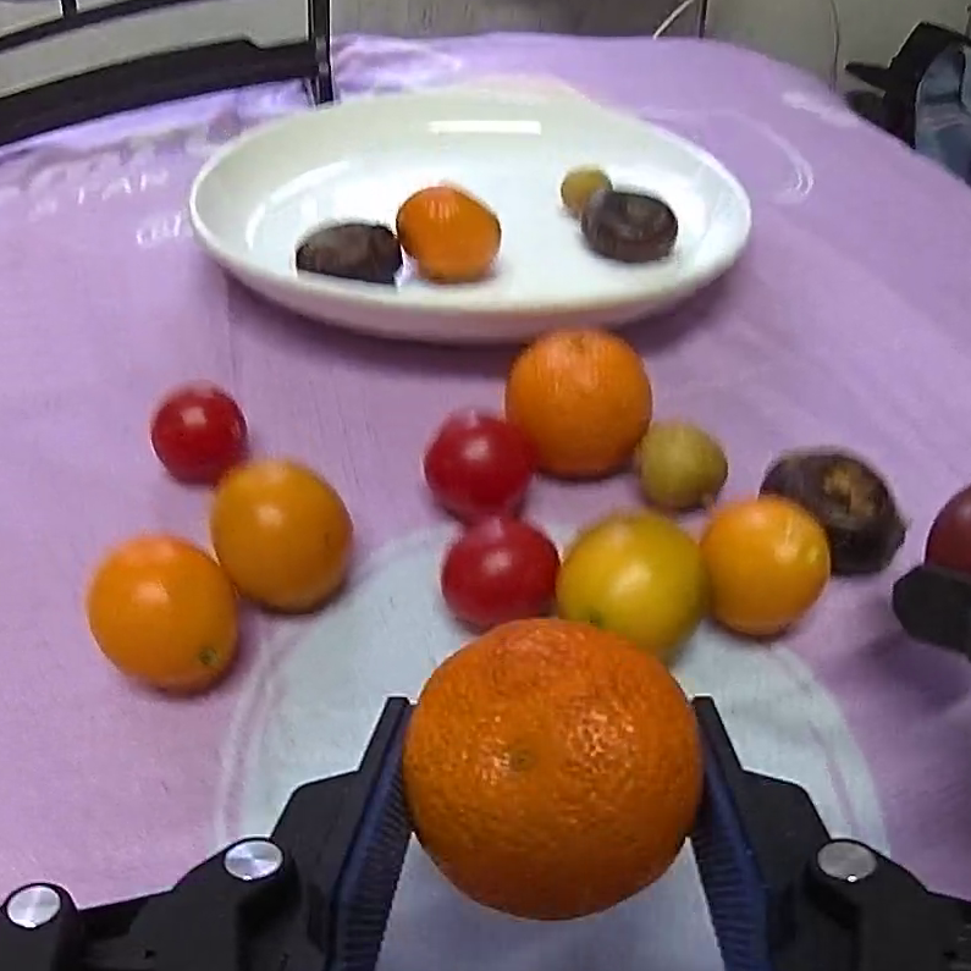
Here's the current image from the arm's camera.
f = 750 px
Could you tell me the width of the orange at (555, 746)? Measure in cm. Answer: 4.1 cm
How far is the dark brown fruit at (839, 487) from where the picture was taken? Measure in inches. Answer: 8.3 in
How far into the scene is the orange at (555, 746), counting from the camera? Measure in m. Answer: 0.094 m
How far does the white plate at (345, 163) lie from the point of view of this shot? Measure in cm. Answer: 36.0 cm
